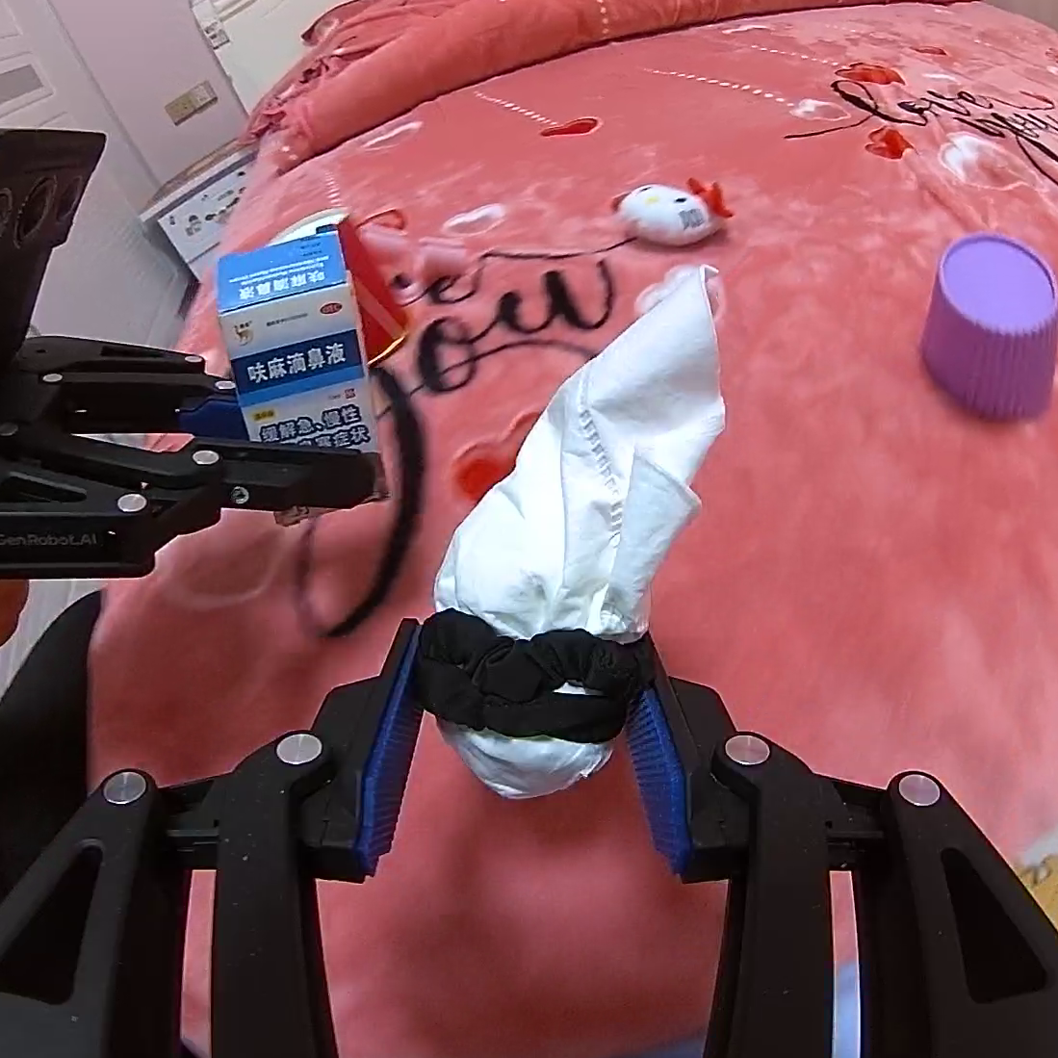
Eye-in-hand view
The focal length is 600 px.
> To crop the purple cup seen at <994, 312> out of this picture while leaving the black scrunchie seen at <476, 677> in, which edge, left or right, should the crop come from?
right
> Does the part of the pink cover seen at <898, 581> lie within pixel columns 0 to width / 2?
no
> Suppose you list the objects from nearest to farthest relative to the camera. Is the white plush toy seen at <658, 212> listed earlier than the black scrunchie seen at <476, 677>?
no
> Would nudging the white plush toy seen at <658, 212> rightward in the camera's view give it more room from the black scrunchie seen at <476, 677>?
yes
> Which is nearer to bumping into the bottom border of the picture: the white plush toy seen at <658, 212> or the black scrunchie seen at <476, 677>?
the black scrunchie
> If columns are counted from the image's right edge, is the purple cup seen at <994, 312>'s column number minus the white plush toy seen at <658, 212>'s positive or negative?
negative
